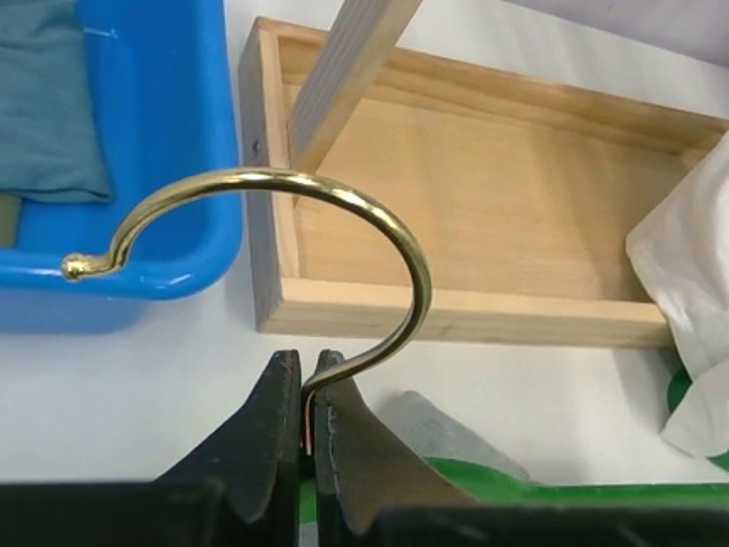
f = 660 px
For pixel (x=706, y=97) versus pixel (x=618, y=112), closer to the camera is pixel (x=618, y=112).
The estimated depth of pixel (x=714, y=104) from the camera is 0.83 m.
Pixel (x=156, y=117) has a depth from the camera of 0.41 m.
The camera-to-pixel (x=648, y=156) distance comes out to 0.70 m.
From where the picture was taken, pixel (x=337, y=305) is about 0.41 m away.
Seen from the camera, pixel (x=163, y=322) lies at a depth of 0.40 m.
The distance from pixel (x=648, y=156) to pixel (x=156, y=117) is 0.51 m.
